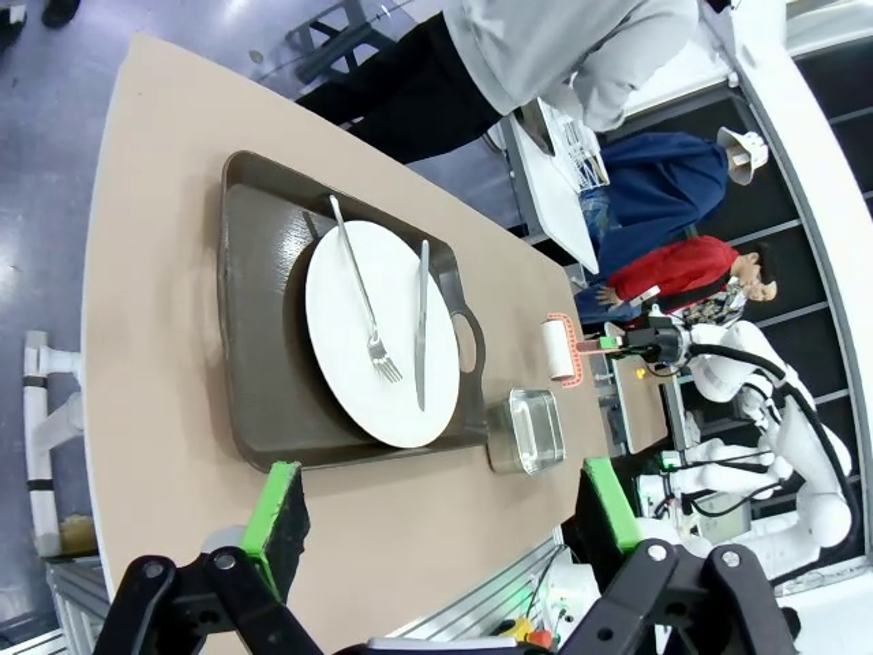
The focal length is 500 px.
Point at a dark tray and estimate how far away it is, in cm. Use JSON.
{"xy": [287, 415], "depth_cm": 41.0}
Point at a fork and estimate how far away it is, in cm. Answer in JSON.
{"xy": [389, 371], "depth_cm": 52.6}
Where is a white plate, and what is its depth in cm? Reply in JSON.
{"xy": [379, 405], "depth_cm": 50.1}
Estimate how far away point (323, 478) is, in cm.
42.8
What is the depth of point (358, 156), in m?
0.615
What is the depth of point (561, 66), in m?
0.905
